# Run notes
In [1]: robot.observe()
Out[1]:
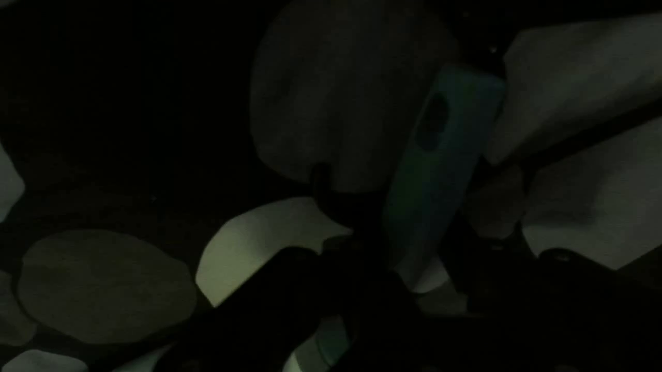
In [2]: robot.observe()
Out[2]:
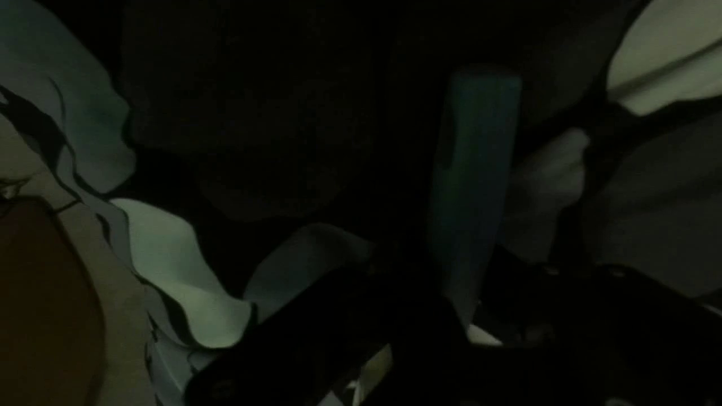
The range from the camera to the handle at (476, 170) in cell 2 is 11.7 cm.
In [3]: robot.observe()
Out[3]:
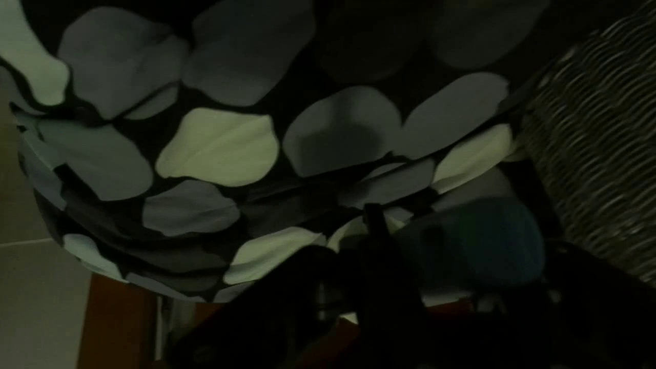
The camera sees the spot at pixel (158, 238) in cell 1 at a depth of 17.4 cm.
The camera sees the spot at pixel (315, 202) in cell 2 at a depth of 13.9 cm.
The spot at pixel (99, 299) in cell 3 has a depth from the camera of 51.5 cm.
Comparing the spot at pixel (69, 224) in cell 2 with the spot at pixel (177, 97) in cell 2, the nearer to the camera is the spot at pixel (177, 97) in cell 2.
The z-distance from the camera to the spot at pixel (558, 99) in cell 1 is 14.1 cm.
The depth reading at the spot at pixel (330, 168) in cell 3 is 32.4 cm.
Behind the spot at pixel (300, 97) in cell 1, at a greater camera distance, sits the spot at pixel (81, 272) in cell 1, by 3.8 cm.
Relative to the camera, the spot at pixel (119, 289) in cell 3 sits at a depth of 51.7 cm.
